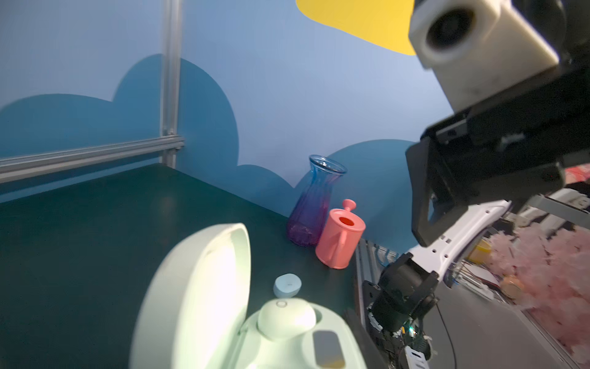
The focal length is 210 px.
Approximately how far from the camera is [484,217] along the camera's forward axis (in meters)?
0.361

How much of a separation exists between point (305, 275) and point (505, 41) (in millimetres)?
456

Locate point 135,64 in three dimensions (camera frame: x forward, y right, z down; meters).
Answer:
(0.541, -0.405, -0.347)

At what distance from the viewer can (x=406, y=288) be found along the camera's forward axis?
35.9cm

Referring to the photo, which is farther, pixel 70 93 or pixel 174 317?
pixel 70 93

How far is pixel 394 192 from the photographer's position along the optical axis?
650 mm

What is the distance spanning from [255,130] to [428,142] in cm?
57.6

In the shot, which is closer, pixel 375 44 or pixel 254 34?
pixel 375 44

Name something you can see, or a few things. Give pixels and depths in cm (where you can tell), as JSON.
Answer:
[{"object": "seated mint earbud", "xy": [286, 316], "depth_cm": 7.7}, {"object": "pink watering can", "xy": [340, 240], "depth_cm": 49.8}, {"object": "closed pale blue case", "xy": [287, 285], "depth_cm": 41.6}, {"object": "blue-purple glass vase", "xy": [314, 197]}]

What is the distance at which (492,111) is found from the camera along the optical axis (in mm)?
132

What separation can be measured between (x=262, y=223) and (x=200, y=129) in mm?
371

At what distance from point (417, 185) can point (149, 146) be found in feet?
2.327

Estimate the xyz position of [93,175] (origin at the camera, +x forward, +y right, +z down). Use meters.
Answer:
(0.537, -0.510, -0.076)

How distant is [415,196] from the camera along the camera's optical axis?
0.480 ft

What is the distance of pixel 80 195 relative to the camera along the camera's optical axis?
47.9cm

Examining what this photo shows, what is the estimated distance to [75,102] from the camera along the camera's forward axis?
455mm

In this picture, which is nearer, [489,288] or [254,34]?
[254,34]

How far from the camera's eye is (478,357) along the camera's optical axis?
448 mm
